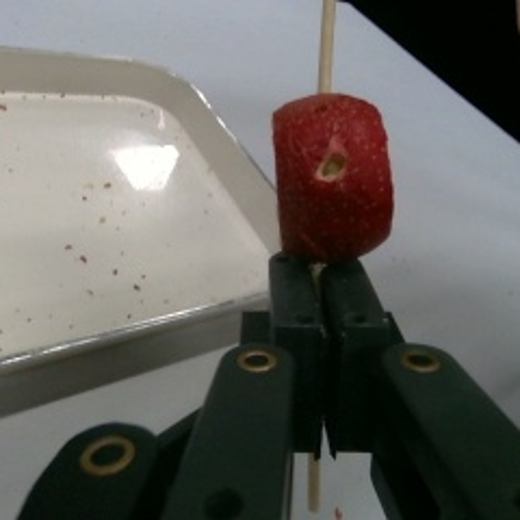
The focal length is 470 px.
### Please tell me how long the red fruit slice at 334,178 is. Use a full sentence.
Tip to tip, the red fruit slice at 334,178 measures about 32mm.

### Could you tell me the width of the red fruit slice at 334,178? Use a full sentence.
The span of the red fruit slice at 334,178 from edge to edge is 21mm.

